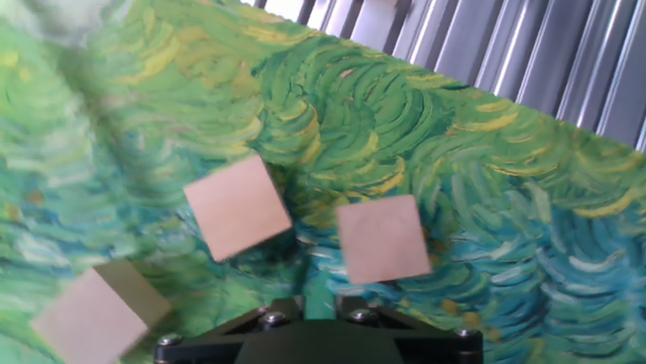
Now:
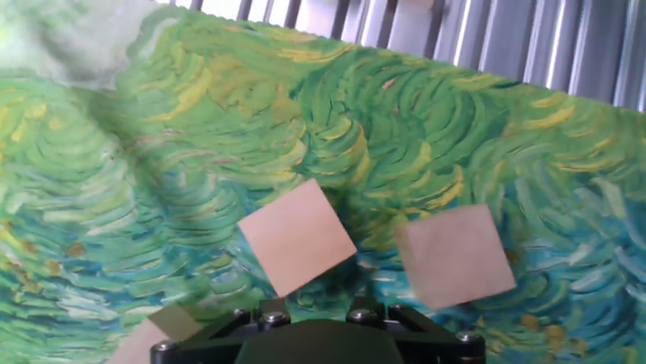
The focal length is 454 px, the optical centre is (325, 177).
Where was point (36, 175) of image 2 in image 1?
[3, 122]
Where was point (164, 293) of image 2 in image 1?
[114, 247]
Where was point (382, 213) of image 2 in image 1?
[325, 194]
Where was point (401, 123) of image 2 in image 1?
[353, 112]
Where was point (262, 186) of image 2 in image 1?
[216, 157]
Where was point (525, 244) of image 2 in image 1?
[453, 236]
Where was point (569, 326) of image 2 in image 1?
[485, 314]
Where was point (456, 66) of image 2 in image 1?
[412, 64]
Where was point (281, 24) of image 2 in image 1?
[251, 3]
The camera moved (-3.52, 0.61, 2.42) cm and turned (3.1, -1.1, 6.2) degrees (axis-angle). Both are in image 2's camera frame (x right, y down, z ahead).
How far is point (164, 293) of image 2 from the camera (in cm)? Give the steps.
In image 1: (114, 247)
Lens distortion: small
Without the rotation = (114, 247) rotated by (-3.1, 1.1, -6.2) degrees = (132, 294)
Shift in x = 132 - 164 = -32 px
Pixels from centre = 132 - 325 = -193 px
Depth = (focal length * move right - pixels from centre * move ahead) / shift = (454 * (-3.52) - (-193) * 2.42) / (-32) = (-1598.08 - (-467.06)) / (-32) = -1131.02 / (-32) = 35.3 cm
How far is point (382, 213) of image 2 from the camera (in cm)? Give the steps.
In image 1: (325, 194)
Lens distortion: small
Without the rotation = (325, 194) rotated by (-3.1, 1.1, -6.2) degrees = (337, 218)
Shift in x = 337 - 382 = -45 px
Pixels from centre = 337 - 325 = 12 px
Depth = (focal length * move right - pixels from centre * move ahead) / shift = (454 * (-3.52) - 12 * 2.42) / (-45) = (-1598.08 - 29.04) / (-45) = -1627.12 / (-45) = 36.2 cm
